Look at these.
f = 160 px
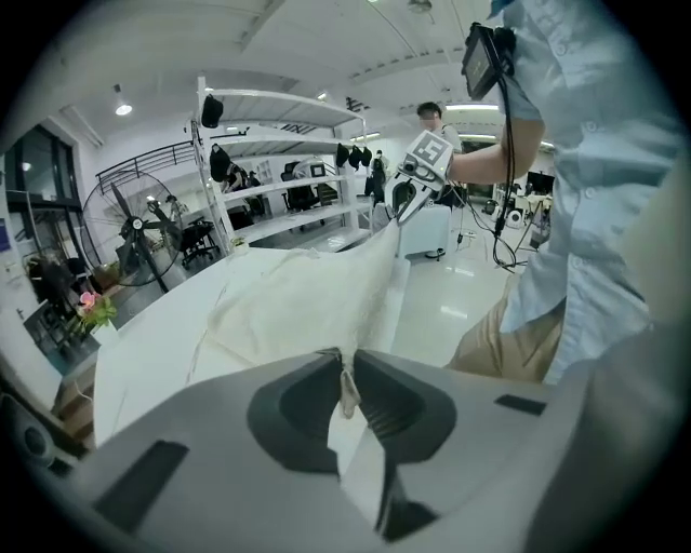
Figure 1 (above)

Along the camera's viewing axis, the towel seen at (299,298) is 317 millimeters out.
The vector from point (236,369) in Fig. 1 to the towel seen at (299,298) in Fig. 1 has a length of 168 millimeters.
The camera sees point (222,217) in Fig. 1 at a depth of 996 millimeters.
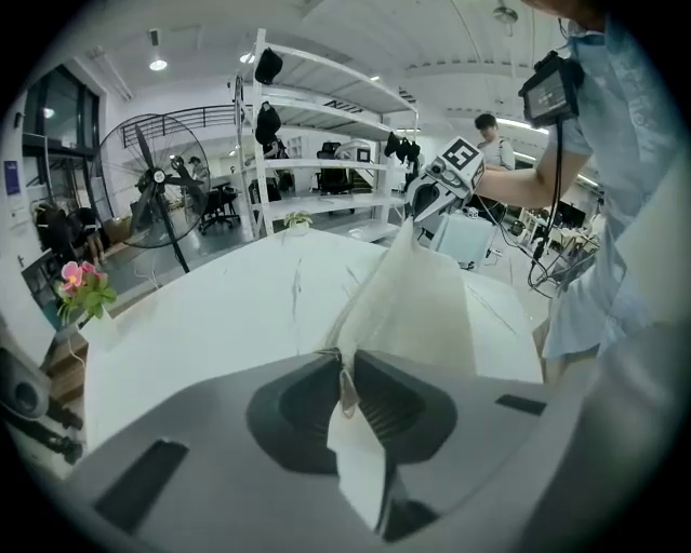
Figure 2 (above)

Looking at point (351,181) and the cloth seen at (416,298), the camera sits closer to the cloth seen at (416,298).
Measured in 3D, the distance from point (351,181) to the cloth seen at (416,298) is 2867 millimeters.
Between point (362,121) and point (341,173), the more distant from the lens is point (341,173).
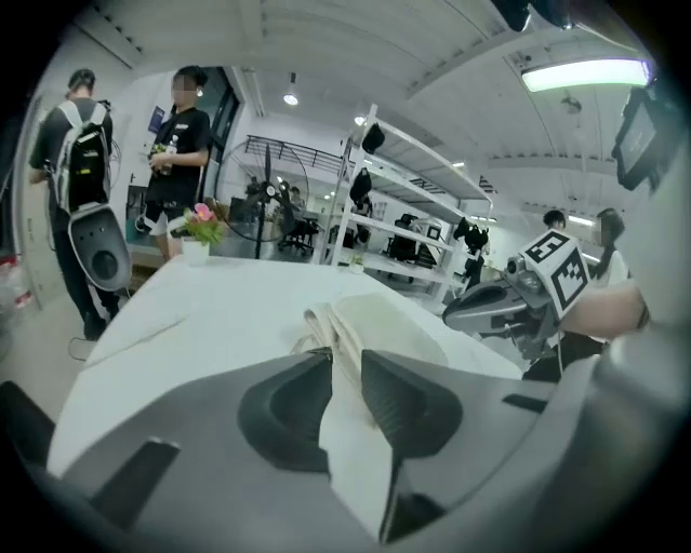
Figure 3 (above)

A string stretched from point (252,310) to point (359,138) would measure 1945 millimeters.
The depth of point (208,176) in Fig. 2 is 816 millimeters.
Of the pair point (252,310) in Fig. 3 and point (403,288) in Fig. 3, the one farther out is point (403,288) in Fig. 3.
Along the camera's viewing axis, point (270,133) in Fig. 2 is 735 millimeters out.
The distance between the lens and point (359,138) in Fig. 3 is 1423 millimeters.
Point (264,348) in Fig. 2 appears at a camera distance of 188 millimeters.
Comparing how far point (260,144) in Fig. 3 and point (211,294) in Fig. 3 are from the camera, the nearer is point (211,294) in Fig. 3.
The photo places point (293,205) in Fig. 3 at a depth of 1298 millimeters.
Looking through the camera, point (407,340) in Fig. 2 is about 185 millimeters away.
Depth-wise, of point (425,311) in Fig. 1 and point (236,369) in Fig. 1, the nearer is point (236,369) in Fig. 1.
